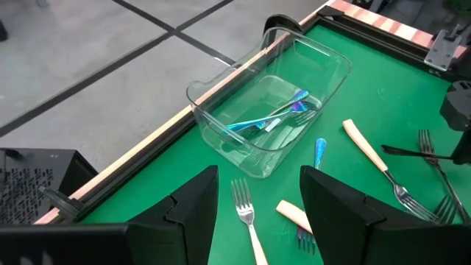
If the goal is to move the gripper away from the tan-handled fork at 405,198, is the correct sideways direction left or right?
Answer:
left
Relative position in the image: is the thin fork at 241,193 right or left of the tan-handled fork at 405,198?
Answer:
left
To avoid the tan-handled fork at 405,198, does the gripper need to move down or up in the image?
Answer:
up
